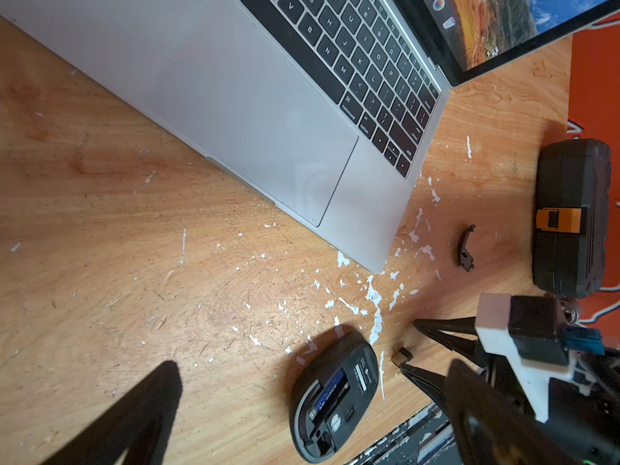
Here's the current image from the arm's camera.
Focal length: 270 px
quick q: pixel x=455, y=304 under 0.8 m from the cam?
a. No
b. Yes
b

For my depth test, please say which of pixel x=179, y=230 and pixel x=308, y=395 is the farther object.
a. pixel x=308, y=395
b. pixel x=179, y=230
a

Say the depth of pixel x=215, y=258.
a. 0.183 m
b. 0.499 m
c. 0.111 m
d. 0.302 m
a

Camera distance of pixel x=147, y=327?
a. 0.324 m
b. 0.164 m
b

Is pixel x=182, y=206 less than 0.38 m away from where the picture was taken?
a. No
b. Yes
b

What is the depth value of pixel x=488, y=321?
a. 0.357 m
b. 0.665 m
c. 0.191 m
c

